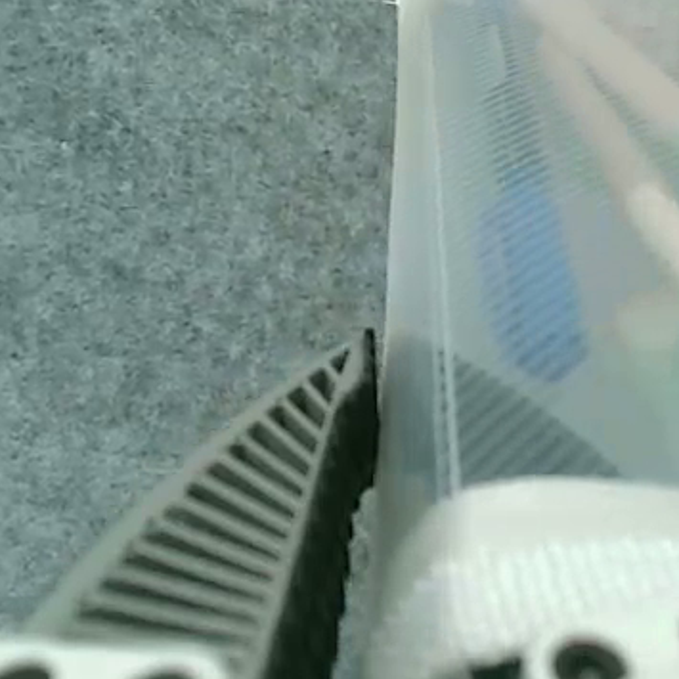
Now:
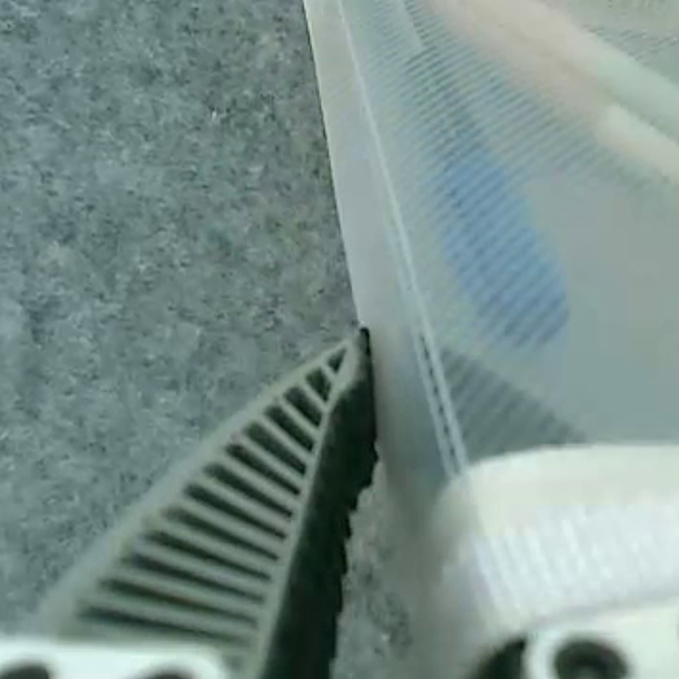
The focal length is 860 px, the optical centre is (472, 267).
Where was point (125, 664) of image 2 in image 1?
on the gripper
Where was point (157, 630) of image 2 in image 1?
on the gripper
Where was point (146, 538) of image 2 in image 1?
on the gripper
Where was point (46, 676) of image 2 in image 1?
on the gripper
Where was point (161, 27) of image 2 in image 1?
out of view
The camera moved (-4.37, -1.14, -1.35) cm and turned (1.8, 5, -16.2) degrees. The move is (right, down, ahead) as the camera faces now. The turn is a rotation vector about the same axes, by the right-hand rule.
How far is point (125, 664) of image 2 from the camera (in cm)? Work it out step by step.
Match in image 1: it moves with the camera, so can't triangulate
Depth by eye ≈ 7.2 cm
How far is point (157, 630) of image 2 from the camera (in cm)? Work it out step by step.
Match in image 1: it moves with the camera, so can't triangulate
Depth by eye ≈ 8.0 cm
